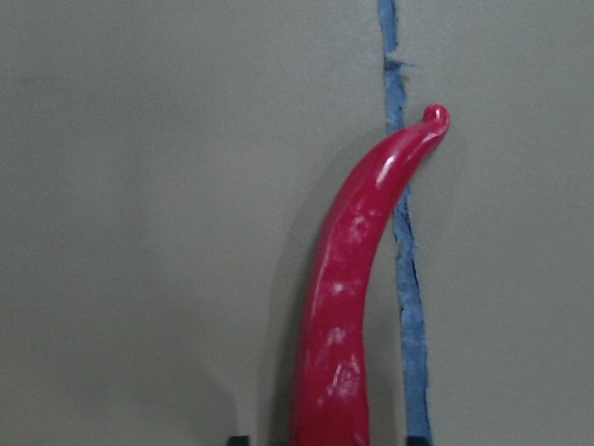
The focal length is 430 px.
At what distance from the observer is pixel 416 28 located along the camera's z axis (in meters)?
0.18

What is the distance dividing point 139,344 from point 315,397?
2.66 inches

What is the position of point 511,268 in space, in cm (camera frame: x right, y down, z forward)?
(8.6, 1.7, 17.3)

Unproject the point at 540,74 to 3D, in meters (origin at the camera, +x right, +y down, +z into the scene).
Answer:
(0.105, -0.065, 0.185)

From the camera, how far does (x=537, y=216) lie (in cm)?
17.7

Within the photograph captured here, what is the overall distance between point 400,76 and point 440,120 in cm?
2.6

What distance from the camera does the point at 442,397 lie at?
164mm

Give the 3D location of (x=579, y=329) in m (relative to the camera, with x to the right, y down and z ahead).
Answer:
(0.113, 0.041, 0.172)

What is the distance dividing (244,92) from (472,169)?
0.10 m

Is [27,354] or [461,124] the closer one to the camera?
[27,354]

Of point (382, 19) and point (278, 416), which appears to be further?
point (382, 19)

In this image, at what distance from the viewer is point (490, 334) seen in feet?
0.55

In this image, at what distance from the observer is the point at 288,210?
0.557 ft

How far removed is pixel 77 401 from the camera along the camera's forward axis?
0.15 meters

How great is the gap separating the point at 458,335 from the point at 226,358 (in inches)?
3.50

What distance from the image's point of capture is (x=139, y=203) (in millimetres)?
166

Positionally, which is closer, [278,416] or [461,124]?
[278,416]

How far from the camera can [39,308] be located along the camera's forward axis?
0.520 feet

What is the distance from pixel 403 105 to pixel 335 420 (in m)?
0.12

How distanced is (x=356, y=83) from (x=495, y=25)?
0.07 metres

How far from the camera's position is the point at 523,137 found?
0.18 m
